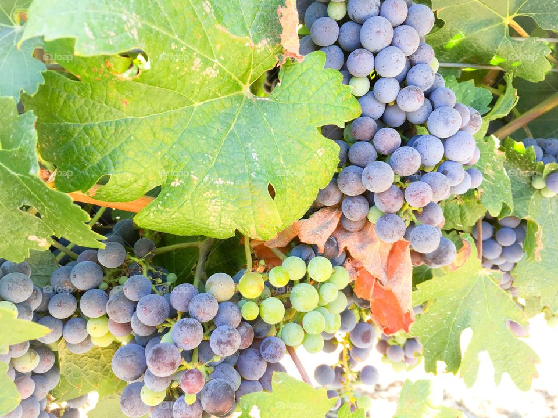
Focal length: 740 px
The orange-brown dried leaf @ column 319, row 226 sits 0.345 m from the camera.
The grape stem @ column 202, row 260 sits 0.360 m from the camera.
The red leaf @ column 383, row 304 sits 0.354 m from the camera.
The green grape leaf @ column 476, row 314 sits 0.391 m from the camera.
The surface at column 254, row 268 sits 0.343 m from the camera.
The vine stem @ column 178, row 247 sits 0.370 m from the camera.
